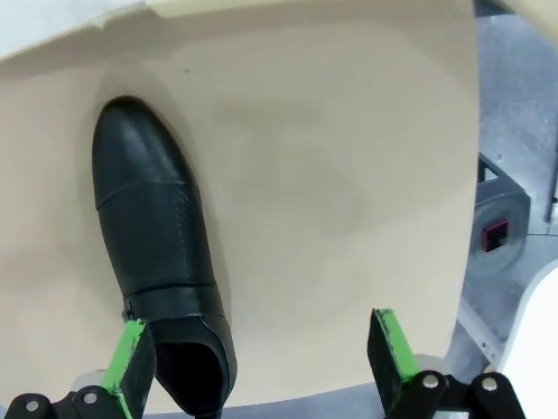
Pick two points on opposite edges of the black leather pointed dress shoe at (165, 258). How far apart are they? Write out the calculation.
True size ≈ 7.6 cm
Endpoints: (114, 271), (208, 249)
Size in pixels = sqrt((208 - 114)^2 + (271 - 249)^2) = 97 px
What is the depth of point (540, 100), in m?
1.191
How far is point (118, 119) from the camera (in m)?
0.281
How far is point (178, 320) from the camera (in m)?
0.271
